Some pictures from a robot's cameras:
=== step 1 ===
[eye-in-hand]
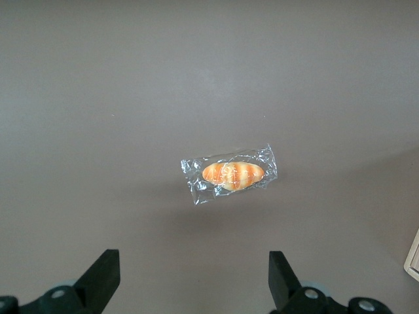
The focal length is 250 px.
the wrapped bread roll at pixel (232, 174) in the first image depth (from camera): 52.7 cm
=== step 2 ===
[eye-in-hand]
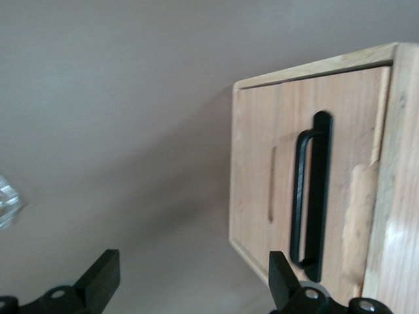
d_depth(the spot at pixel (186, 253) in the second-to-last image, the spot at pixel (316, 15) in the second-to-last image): 7.9 cm
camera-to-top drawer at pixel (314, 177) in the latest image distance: 28.1 cm
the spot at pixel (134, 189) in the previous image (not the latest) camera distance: 57.2 cm
